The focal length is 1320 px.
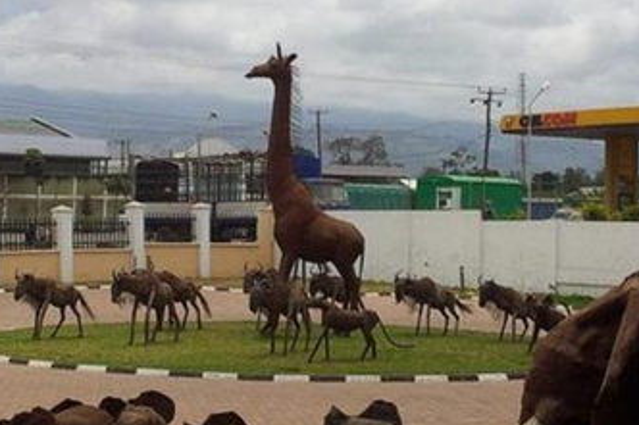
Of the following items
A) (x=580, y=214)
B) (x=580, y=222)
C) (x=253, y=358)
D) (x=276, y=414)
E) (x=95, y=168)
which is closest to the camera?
(x=276, y=414)

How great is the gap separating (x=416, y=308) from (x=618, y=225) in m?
11.5

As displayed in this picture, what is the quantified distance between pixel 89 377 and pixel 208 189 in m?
37.7

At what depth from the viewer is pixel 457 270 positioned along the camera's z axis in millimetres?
38495

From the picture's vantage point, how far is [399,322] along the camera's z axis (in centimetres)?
2728

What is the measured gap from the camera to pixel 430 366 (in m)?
18.8

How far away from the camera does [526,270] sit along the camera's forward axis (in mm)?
36320

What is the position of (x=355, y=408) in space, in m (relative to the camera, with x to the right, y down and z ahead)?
(0.41, 2.26, 15.11)

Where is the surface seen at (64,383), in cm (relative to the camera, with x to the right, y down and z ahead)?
(-337, 226, 1736)

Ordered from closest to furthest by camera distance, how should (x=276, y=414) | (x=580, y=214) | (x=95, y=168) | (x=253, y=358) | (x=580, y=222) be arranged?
(x=276, y=414) < (x=253, y=358) < (x=580, y=222) < (x=580, y=214) < (x=95, y=168)

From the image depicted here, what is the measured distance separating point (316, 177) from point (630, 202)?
57.4 feet

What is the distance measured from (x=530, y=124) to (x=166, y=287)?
32225 mm

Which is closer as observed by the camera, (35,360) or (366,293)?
(35,360)

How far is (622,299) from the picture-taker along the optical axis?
575cm

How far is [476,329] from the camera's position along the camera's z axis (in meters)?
25.2

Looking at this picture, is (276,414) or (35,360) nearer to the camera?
(276,414)

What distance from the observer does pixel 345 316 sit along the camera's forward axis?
1909 centimetres

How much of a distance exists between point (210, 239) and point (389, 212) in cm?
688

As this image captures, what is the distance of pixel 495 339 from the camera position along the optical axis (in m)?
23.0

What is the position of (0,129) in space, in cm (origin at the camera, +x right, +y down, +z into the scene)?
(-1831, -473, 7668)

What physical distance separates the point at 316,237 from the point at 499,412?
7.30 metres

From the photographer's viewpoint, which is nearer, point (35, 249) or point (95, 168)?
point (35, 249)

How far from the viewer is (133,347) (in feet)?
69.9
